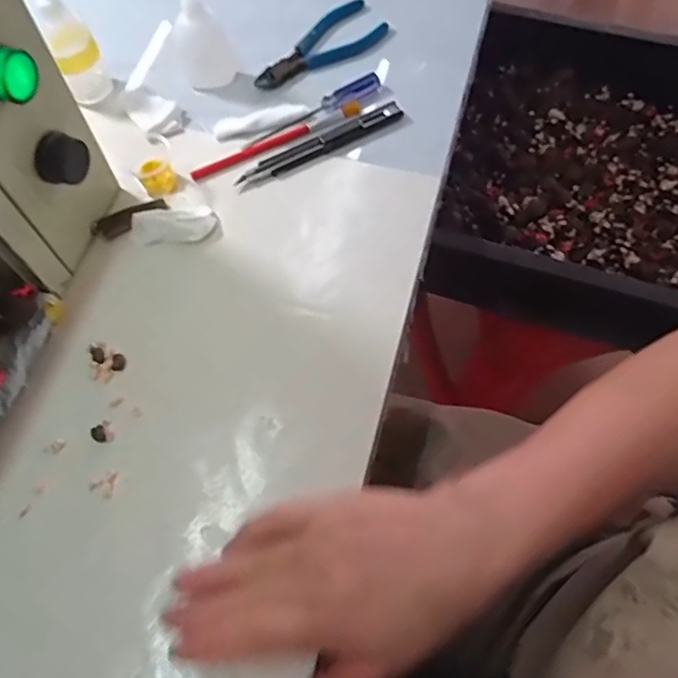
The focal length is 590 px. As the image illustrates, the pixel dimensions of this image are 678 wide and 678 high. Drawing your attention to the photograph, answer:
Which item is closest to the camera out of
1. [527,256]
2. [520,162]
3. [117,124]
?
[117,124]

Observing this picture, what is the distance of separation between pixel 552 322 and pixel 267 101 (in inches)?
16.19

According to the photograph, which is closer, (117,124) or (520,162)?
(117,124)

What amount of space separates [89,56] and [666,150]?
0.73 m

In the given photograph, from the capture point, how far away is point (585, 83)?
805 mm

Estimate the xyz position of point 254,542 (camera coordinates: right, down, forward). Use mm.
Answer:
(-47, 111, 325)

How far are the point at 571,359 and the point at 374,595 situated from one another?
0.56m

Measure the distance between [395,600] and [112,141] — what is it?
392mm

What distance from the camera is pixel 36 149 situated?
13.50 inches

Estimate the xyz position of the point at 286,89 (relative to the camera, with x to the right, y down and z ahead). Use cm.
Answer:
(-4.4, -20.9, 47.8)

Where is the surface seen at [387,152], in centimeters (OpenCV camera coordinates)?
(3.7, -14.5, 45.2)

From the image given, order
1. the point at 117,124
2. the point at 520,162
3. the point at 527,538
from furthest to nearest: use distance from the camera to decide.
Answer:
the point at 520,162
the point at 117,124
the point at 527,538

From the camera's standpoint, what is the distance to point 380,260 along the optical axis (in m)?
0.42

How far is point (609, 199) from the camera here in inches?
30.19

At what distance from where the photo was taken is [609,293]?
1.998 ft

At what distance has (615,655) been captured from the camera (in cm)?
26.3

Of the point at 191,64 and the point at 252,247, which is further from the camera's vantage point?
the point at 191,64

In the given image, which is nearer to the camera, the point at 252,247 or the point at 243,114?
the point at 252,247

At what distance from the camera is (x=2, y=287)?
0.38 metres

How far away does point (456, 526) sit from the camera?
0.31m

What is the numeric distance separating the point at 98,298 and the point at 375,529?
0.798 feet

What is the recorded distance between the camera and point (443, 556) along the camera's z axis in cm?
30.2

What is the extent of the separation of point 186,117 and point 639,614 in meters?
0.45
